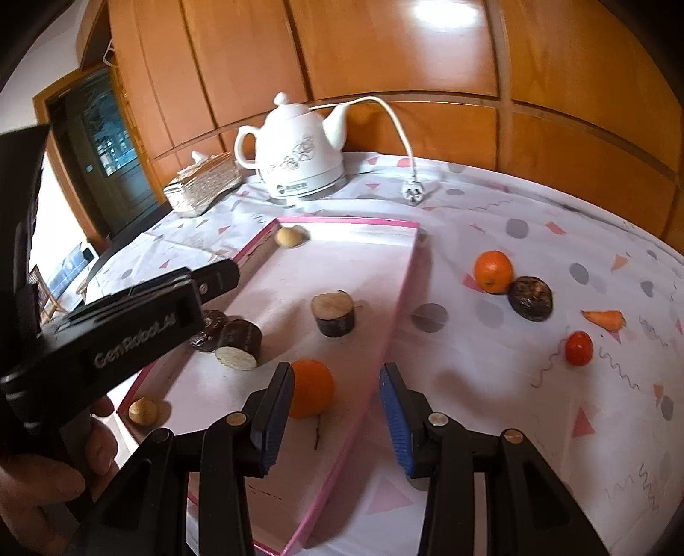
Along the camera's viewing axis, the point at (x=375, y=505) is 5 inches out.
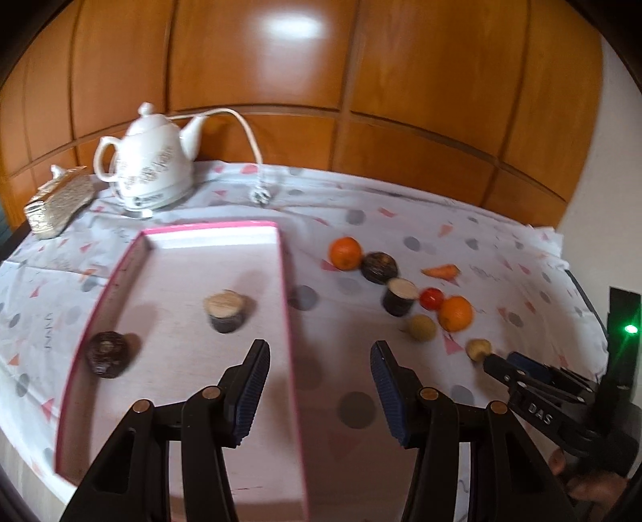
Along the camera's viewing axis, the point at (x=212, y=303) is 7 inches out.
